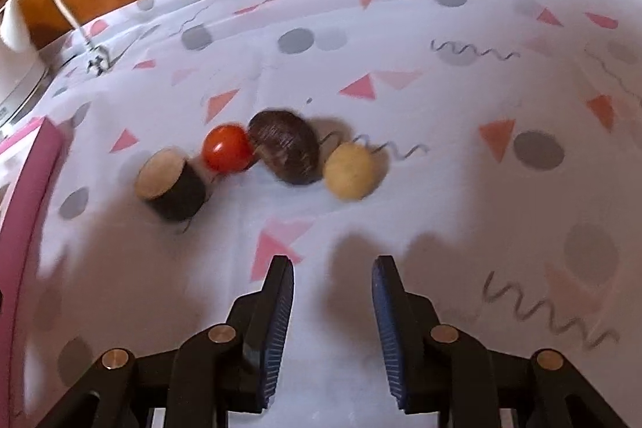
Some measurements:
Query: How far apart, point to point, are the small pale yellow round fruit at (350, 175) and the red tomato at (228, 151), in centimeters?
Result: About 7.1 centimeters apart.
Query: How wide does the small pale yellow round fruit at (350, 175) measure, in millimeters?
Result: Maybe 26 millimeters.
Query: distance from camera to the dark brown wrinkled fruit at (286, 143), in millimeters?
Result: Close to 169 millimeters.
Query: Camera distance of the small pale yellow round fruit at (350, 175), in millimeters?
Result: About 167 millimeters from the camera.
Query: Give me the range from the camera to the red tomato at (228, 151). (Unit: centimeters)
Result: Looks like 19.1 centimeters.
